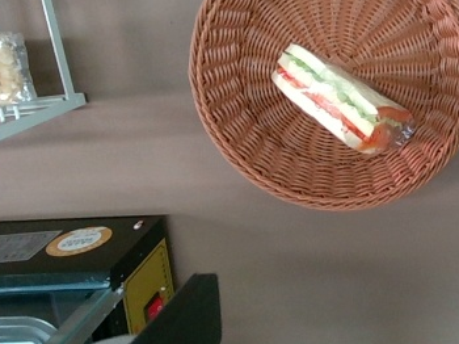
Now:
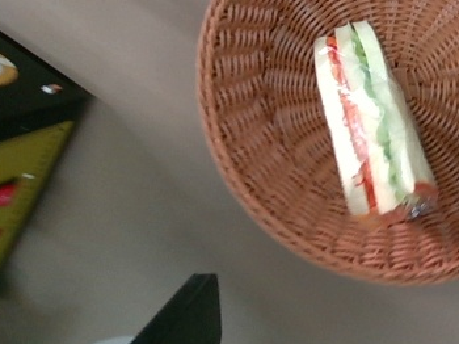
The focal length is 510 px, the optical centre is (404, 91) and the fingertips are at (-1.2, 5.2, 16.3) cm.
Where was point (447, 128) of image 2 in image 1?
[386, 71]
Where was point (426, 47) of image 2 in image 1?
[338, 33]
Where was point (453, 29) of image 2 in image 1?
[345, 11]
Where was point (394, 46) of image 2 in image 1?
[319, 46]
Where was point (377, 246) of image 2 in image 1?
[398, 170]
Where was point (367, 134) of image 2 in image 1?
[333, 102]
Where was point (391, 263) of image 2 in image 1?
[412, 173]
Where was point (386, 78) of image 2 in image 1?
[324, 66]
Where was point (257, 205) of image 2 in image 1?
[310, 198]
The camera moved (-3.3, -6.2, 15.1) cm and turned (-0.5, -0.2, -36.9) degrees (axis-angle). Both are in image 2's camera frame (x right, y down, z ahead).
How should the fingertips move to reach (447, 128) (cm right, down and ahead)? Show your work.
Match in image 1: (386, 71)
Lens distortion: small
Without the rotation = (386, 71) rotated by (0.5, 0.2, 36.9) degrees = (405, 61)
Parallax in y = 61 - 128 = -67 px
Pixels from centre = 61 - 91 = -30 px
Depth = (focal length * move down - pixels from centre * move ahead) / parallax = (510 * (-6.2) - (-30) * 15.1) / (-67) = (-3162 - (-453)) / (-67) = -2709 / (-67) = 40.4 cm
Right of the camera = (x - centre x) * depth / focal length = (447 - 404) * 40.4 / 510 = 3.4 cm
Down from the camera = (y - centre y) * depth / focal length = (128 - 91) * 40.4 / 510 = 2.9 cm
From the fingertips = (right, down, depth) - fingertips = (3.4, 2.9, 40.4) - (-1.2, 5.2, 16.3) = (4.6, -2.3, 24.1) cm
Is that point where the fingertips would close? no
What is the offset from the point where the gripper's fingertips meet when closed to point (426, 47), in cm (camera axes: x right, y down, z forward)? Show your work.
Match in image 1: (338, 33)
Lens distortion: small
Without the rotation = (338, 33) rotated by (0.5, 0.2, 36.9) degrees = (389, 1)
Parallax in y = 1 - 47 = -46 px
Pixels from centre = 1 - 91 = -90 px
Depth = (focal length * move down - pixels from centre * move ahead) / parallax = (510 * (-6.2) - (-90) * 15.1) / (-46) = (-3162 - (-1359)) / (-46) = -1803 / (-46) = 39.2 cm
Right of the camera = (x - centre x) * depth / focal length = (426 - 404) * 39.2 / 510 = 1.7 cm
Down from the camera = (y - centre y) * depth / focal length = (47 - 91) * 39.2 / 510 = -3.4 cm
From the fingertips = (right, down, depth) - fingertips = (1.7, -3.4, 39.2) - (-1.2, 5.2, 16.3) = (2.9, -8.6, 22.9) cm
Is that point where the fingertips would close? no
